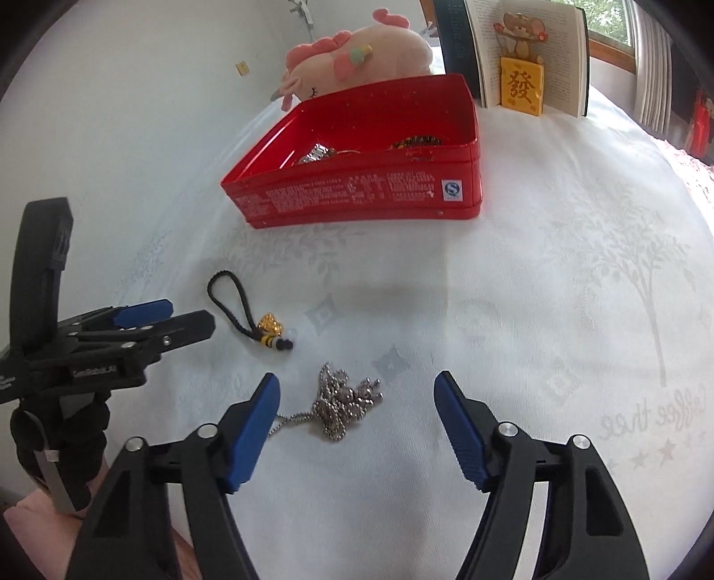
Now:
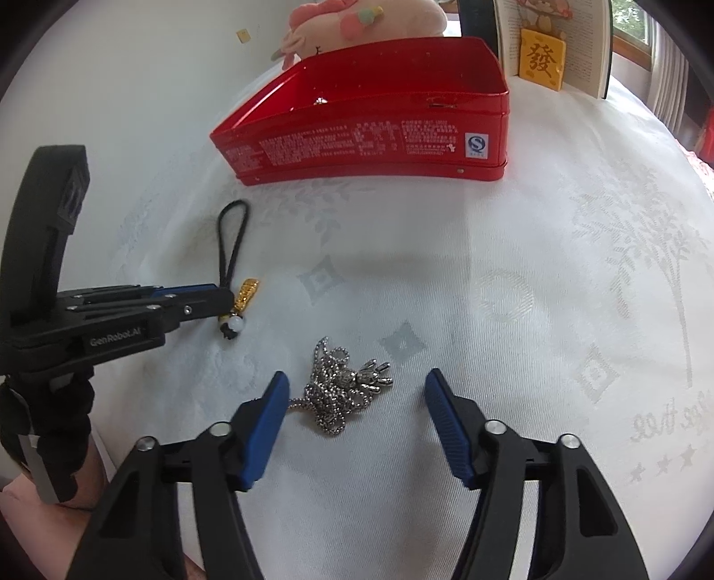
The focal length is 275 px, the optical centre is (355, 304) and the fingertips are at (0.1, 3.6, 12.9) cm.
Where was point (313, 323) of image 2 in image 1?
[319, 350]
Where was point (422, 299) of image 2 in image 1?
[407, 327]
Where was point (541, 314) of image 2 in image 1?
[509, 333]
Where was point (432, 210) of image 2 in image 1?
[415, 250]
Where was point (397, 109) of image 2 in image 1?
[382, 163]
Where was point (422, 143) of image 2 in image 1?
[405, 192]
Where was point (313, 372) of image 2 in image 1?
[319, 390]
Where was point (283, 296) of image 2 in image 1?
[293, 330]
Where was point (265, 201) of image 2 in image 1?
[273, 244]
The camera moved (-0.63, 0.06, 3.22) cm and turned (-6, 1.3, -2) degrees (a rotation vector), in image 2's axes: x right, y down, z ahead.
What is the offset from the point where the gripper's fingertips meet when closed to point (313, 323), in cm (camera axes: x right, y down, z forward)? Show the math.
Same point in image 1: (319, 350)
Lens distortion: small
Without the rotation = (319, 350) rotated by (6, -1.3, 2) degrees = (312, 320)
Shift in y = 320 - 323 = -3 px, too small to triangulate
Depth by eye ≈ 15.3 cm
Right of the camera = (x - centre x) · depth / focal length = (313 - 355) · 15.3 / 275 = -2.3 cm
Down from the camera = (y - centre y) · depth / focal length = (323 - 304) · 15.3 / 275 = 1.1 cm
From the fingertips = (right, down, depth) - fingertips = (-2.3, 1.1, 15.3) - (0.1, 3.6, 12.9) = (-2.4, -2.5, 2.4) cm
Between the fingers? no
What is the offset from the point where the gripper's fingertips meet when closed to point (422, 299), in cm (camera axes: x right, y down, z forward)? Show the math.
Same point in image 1: (407, 327)
Lens distortion: small
Without the rotation = (407, 327) rotated by (6, -1.3, 2) degrees = (400, 300)
Shift in x = 400 - 422 = -22 px
Pixels from centre = 400 - 355 = 45 px
Depth = (focal length · move right - pixels from centre · move ahead) / shift = (275 · (-0.63) - 45 · 3.22) / (-22) = (-173.25 - 144.9) / (-22) = -318.15 / (-22) = 14.5 cm
Right of the camera = (x - centre x) · depth / focal length = (422 - 355) · 14.5 / 275 = 3.5 cm
Down from the camera = (y - centre y) · depth / focal length = (299 - 304) · 14.5 / 275 = -0.3 cm
From the fingertips = (right, down, depth) - fingertips = (3.5, -0.3, 14.5) - (0.1, 3.6, 12.9) = (3.4, -3.9, 1.6) cm
Between the fingers? no
